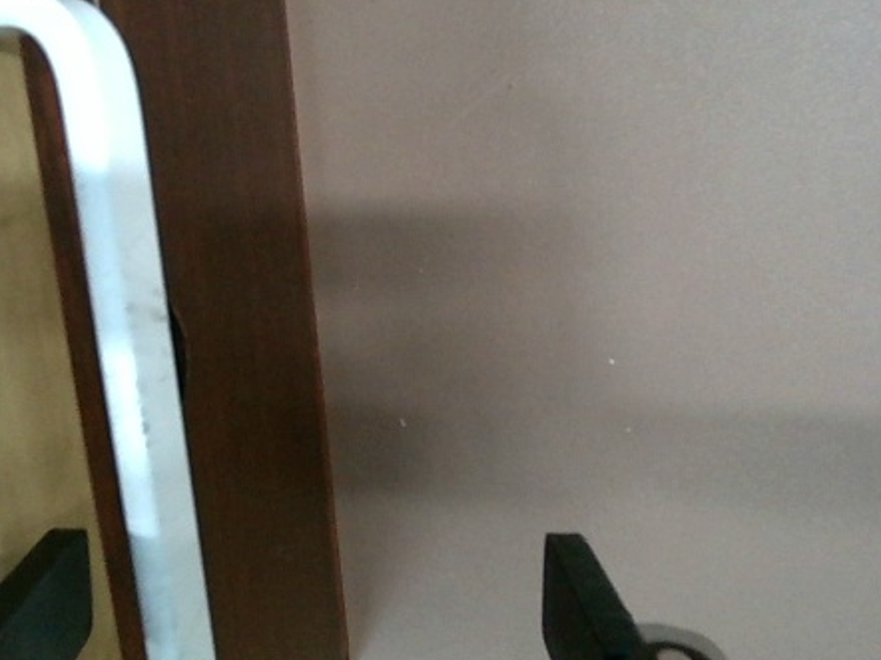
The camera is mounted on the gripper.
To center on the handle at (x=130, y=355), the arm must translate left.
